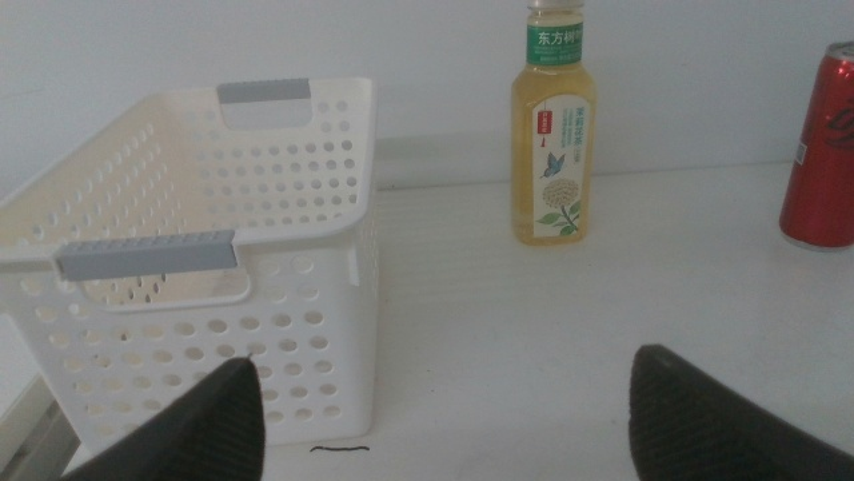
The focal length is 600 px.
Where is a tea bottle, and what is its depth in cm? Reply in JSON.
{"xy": [553, 140], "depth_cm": 46.6}
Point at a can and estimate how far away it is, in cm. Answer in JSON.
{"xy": [825, 152], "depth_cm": 43.6}
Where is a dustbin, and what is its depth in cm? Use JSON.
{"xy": [200, 267], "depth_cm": 25.5}
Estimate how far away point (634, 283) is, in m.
0.471
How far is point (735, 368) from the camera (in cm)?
37.5
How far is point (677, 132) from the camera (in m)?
0.636
